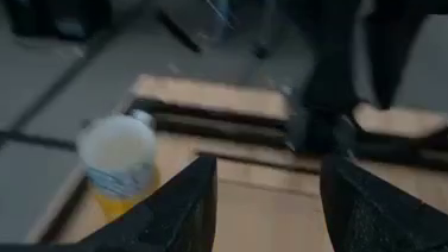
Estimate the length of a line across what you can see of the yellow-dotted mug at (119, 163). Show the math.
Actual size ≈ 8.2 cm
Opposite edges: (88, 176), (154, 150)
Size in pixels = √((154 - 88)² + (176 - 150)²) = 71 px
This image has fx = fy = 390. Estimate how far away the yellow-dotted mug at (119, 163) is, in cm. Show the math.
Depth = focal length · actual size / size in pixels = 390 · 8.2 / 71 = 45.0 cm
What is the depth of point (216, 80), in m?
2.59
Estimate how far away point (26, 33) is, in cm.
290.0
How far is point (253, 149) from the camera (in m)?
0.71
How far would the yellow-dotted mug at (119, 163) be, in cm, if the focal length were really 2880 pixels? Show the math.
Depth = focal length · actual size / size in pixels = 2880 · 8.2 / 71 = 332.6 cm
